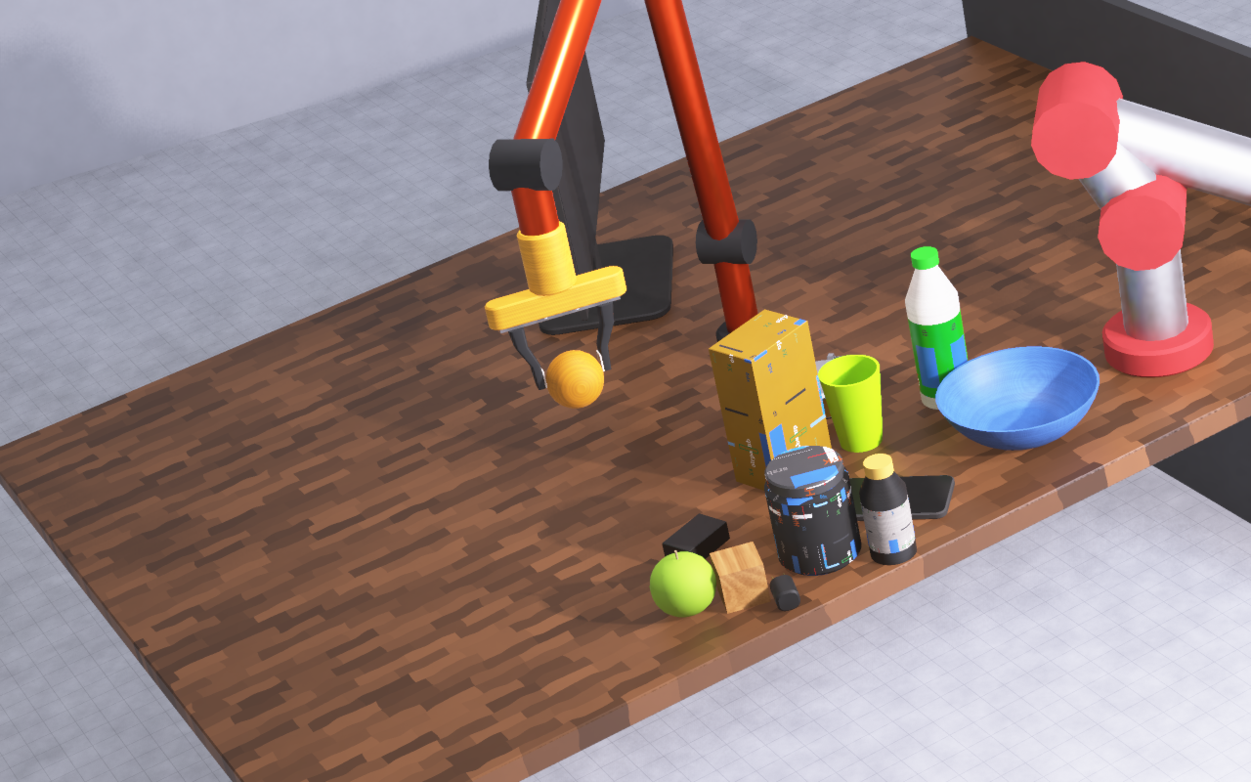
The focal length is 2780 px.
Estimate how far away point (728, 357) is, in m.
3.02
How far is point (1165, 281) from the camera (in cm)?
310.8
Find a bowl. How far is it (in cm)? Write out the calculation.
Position in the image: (1018, 396)
Edges: (936, 403), (1095, 394)
Apparent size = sqrt((1095 - 936)**2 + (403 - 394)**2) = 159 px
Physical size ~ 17.5 cm
Depth = focal length * physical size / apparent size = 2780 * 17.5 / 159 = 306.0 cm
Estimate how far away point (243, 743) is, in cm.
287.6
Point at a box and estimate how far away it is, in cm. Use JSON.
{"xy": [698, 537], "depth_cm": 300.0}
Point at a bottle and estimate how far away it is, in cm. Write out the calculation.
Position in the image: (886, 512)
Edges: (876, 454), (896, 564)
Apparent size = sqrt((896 - 876)**2 + (564 - 454)**2) = 112 px
Physical size ~ 12.3 cm
Depth = focal length * physical size / apparent size = 2780 * 12.3 / 112 = 305.3 cm
